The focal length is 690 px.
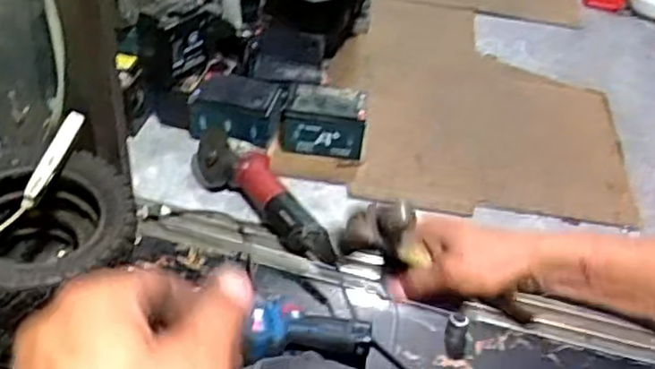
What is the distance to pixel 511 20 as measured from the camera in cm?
185.2

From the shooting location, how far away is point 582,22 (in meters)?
1.870

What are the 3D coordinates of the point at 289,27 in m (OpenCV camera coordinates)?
(-0.085, -0.350, 1.537)

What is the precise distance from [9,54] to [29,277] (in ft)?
1.559

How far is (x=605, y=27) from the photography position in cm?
184.4

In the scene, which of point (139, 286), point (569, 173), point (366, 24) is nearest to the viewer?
point (139, 286)

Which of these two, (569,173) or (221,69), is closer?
(569,173)

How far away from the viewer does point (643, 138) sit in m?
1.454

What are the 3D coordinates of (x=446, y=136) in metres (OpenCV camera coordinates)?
(0.243, -0.098, 1.411)

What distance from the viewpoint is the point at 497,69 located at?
164.9cm

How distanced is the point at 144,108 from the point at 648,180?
0.985 m

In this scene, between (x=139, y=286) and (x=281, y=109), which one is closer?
(x=139, y=286)

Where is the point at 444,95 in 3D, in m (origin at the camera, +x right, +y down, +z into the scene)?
(0.261, -0.199, 1.537)

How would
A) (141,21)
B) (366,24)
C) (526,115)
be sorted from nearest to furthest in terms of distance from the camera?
(141,21) < (526,115) < (366,24)

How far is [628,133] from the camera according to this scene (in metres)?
1.462

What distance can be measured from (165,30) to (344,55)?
445 millimetres

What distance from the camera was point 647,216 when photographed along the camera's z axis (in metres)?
1.267

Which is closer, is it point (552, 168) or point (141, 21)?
point (141, 21)

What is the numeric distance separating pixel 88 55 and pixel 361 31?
75.6 cm

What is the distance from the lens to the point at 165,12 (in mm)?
1213

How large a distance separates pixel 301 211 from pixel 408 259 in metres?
0.479

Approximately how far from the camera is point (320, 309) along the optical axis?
40.05 inches

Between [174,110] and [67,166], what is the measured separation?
1.260 feet
